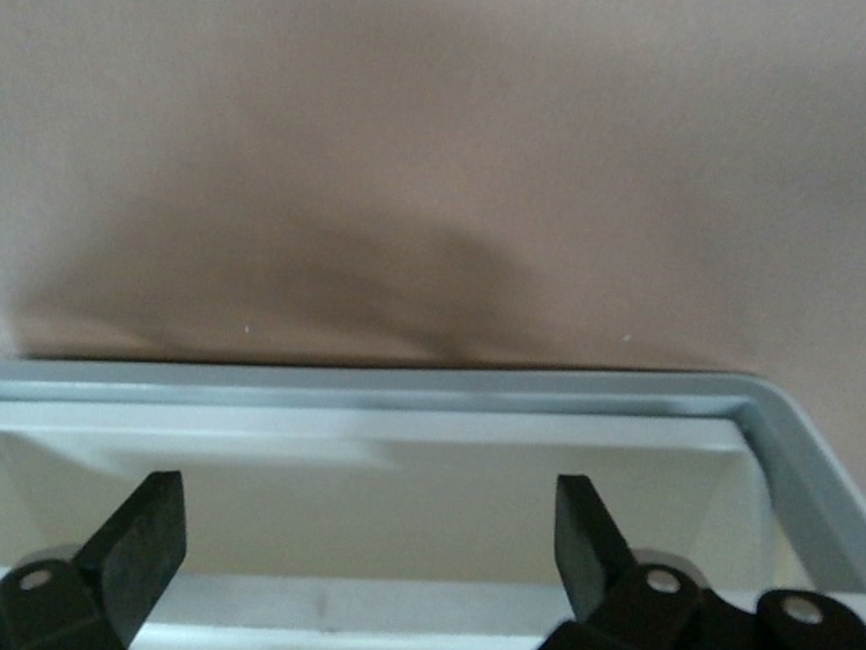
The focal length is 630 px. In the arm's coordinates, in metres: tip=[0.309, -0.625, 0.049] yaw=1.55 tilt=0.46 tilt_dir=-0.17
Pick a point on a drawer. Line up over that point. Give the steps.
Drawer: pixel (358, 434)
Where the gripper would land: (381, 431)
Error right in the image ≈ -0.007 m
Error up in the image ≈ 0.000 m
Image right, in the arm's axes = (cos(yaw), sin(yaw)) = (cos(1.55), sin(1.55)) = (0.021, 1.000)
Image up, in the arm's axes = (-sin(yaw), cos(yaw)) = (-1.000, 0.021)
Move = error right × image right + error up × image up = -0.007 × (0.021, 1.000) + 0.000 × (-1.000, 0.021) = (0.000, -0.007) m
New position = tip + move = (0.309, -0.625) + (0.000, -0.007) = (0.309, -0.632) m
Distance to move = √(0.000² + (-0.007)²) = 0.007 m
Lined up before the move (within 0.02 m)? 0.007 < 0.02, so yes
